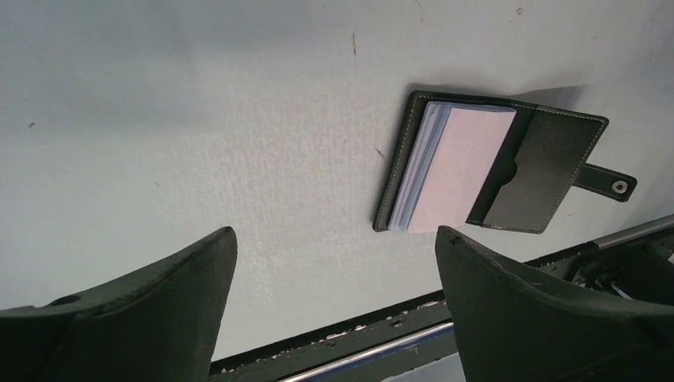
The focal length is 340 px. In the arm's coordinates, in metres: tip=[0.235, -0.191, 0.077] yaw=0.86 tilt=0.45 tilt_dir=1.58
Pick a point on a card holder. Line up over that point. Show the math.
Card holder: at (539, 166)
Going straight down, the gripper lands at: (295, 161)
Gap right in the image ≈ 0.181 m
Gap up in the image ≈ -0.029 m
Image right, in the arm's axes = (cos(yaw), sin(yaw)) = (cos(0.86), sin(0.86)) = (0.652, 0.758)
Image up, in the arm's axes = (-sin(yaw), cos(yaw)) = (-0.758, 0.652)
Move = gap right * image right + gap up * image up = 0.181 * (0.652, 0.758) + (-0.029) * (-0.758, 0.652) = (0.140, 0.118) m
Target = tip + move = (0.235, -0.191) + (0.140, 0.118) = (0.375, -0.073) m
Length of the move = sqrt(0.140^2 + 0.118^2) = 0.183 m
Lined up to begin with (within 0.02 m)? 0.183 >= 0.02, so no
